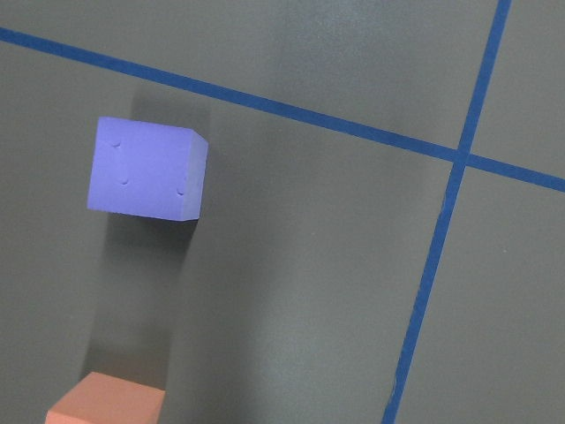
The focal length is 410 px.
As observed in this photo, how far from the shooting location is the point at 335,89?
323 mm

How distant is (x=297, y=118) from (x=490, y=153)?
0.516ft

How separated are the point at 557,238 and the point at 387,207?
5.54 inches

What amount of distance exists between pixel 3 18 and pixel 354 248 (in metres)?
0.331

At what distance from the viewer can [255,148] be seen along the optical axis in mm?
323

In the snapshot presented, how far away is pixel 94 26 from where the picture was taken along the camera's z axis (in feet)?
1.047

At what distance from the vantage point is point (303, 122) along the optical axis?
323 millimetres

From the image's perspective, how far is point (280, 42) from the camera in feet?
1.055

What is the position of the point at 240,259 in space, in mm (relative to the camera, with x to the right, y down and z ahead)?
(-34, 39, 324)

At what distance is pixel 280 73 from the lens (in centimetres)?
32.2

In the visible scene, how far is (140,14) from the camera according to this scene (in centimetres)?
32.0

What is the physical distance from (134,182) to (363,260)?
18.1 centimetres

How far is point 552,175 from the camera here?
327 millimetres

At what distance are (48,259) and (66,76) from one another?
0.475 ft

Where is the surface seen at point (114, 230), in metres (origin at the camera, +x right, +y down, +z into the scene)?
(-0.133, 0.016, 0.322)

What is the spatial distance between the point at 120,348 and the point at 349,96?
0.888ft

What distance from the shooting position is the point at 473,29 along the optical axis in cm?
32.3

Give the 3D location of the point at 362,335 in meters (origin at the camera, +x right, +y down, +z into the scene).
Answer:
(0.064, 0.100, 0.327)
